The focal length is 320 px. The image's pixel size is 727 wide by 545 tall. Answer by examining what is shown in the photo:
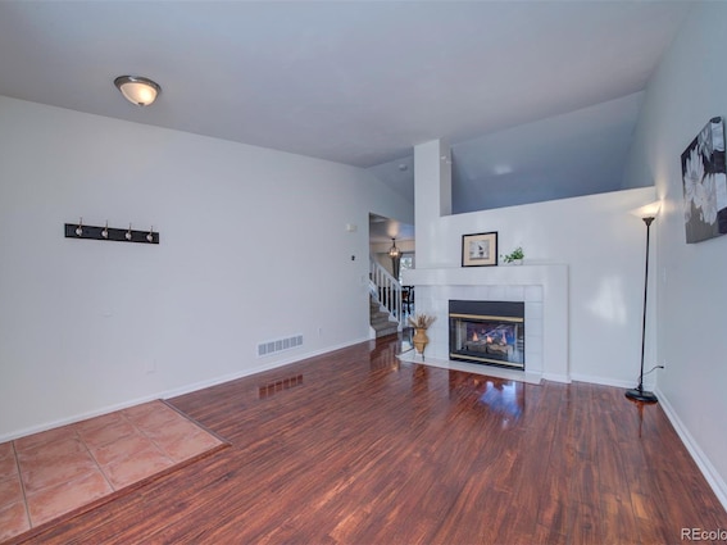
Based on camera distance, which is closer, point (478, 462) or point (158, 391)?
point (478, 462)

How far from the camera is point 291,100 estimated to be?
3216 mm

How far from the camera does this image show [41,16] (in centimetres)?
193

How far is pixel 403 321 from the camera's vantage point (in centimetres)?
749

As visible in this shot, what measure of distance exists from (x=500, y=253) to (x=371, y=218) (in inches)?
118

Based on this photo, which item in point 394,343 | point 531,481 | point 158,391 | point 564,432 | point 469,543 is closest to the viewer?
point 469,543

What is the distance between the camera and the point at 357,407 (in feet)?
10.4

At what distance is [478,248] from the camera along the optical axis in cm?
454

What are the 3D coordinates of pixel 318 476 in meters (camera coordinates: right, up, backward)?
(-0.30, -1.33, -2.10)

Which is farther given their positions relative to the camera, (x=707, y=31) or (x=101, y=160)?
(x=101, y=160)

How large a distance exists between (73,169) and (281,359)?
10.4 ft

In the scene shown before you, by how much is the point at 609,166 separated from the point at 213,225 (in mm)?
6166

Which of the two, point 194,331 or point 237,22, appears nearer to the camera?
point 237,22

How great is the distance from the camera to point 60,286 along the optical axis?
9.38ft

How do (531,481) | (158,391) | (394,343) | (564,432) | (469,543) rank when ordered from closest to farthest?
1. (469,543)
2. (531,481)
3. (564,432)
4. (158,391)
5. (394,343)

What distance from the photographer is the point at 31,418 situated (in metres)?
2.71

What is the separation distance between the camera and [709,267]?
6.96 ft

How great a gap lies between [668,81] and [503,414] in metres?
3.21

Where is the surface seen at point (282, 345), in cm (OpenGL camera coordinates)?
(-118, -106, -465)

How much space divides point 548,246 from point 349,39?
3239mm

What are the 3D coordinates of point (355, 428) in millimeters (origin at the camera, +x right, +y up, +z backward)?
(-70, -1323, -2737)

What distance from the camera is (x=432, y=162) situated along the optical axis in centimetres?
477

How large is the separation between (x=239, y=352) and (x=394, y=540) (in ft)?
10.1
